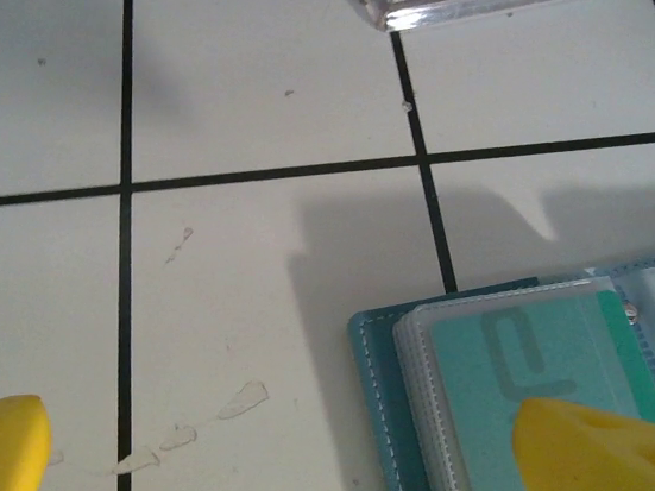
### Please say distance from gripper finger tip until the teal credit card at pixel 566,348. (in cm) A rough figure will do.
around 8 cm

